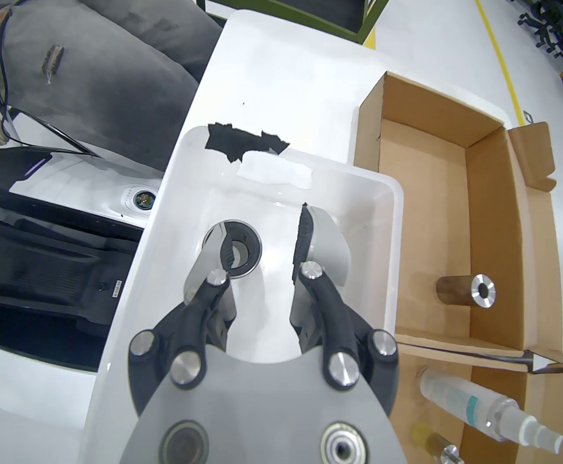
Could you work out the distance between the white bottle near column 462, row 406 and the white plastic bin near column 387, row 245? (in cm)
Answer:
18.6 centimeters.
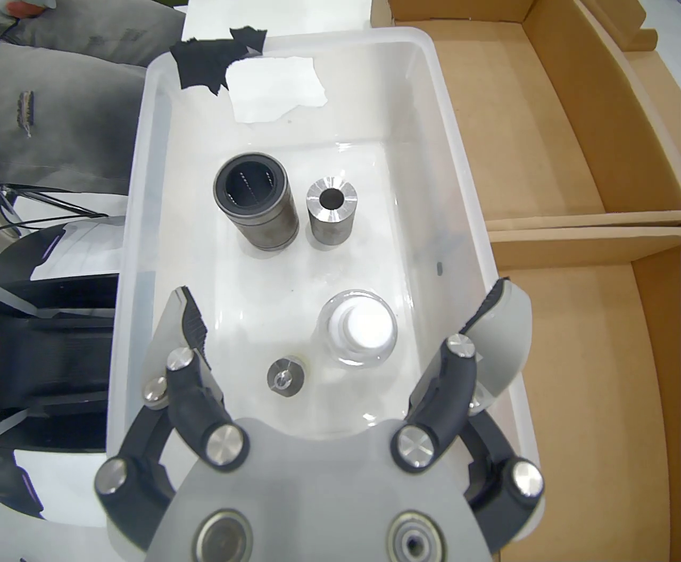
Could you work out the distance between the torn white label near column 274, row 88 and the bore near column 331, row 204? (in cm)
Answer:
10.3 centimeters.
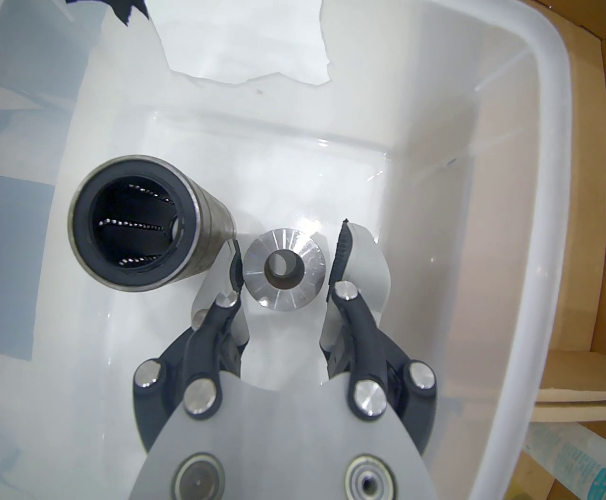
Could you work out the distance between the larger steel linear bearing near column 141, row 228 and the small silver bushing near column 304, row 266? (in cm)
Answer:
8.2 centimeters.
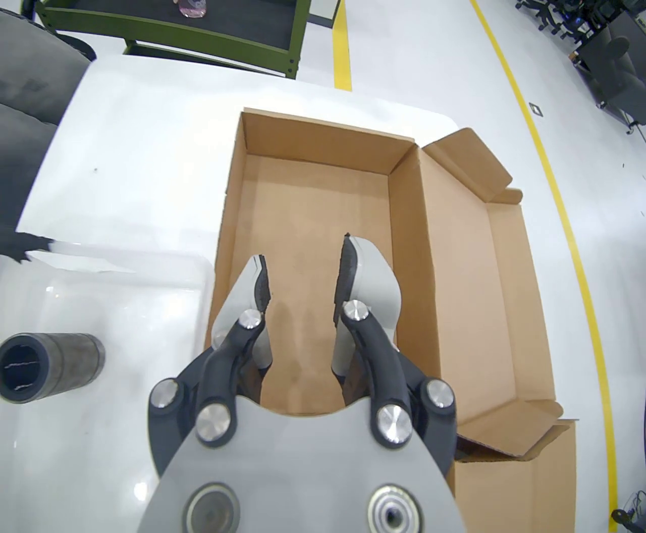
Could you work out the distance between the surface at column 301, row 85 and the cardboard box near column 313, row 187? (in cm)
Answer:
18.5 centimeters.
